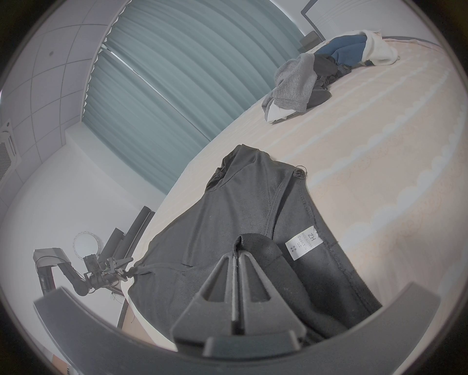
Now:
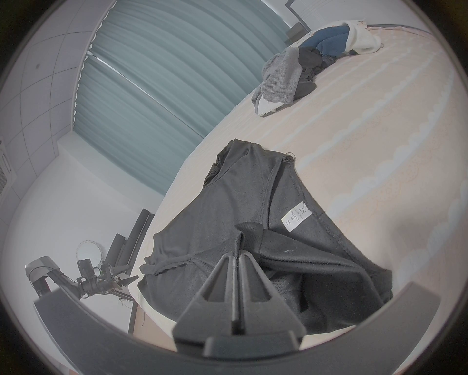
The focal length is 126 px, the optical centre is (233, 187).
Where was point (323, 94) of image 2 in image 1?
[339, 104]
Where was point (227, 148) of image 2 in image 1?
[233, 153]
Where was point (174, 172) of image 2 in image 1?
[179, 173]
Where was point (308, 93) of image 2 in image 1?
[322, 102]
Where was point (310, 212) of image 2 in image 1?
[320, 240]
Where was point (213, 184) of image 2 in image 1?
[216, 191]
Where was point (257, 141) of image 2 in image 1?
[265, 149]
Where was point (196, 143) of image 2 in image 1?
[202, 146]
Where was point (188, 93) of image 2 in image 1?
[198, 95]
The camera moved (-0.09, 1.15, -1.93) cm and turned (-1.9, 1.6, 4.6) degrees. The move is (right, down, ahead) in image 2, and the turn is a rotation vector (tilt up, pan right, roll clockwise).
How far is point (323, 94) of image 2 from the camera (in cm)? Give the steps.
Match in image 1: (339, 104)
Lens distortion: too large to triangulate
Depth by eye ≈ 19.4 cm
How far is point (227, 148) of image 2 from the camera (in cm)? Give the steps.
Match in image 1: (233, 153)
Lens distortion: small
Without the rotation = (233, 153) rotated by (1.9, -1.6, -4.6) degrees = (227, 149)
Shift in y = 149 − 148 = 1 px, too small to triangulate
Depth by eye ≈ 38.0 cm
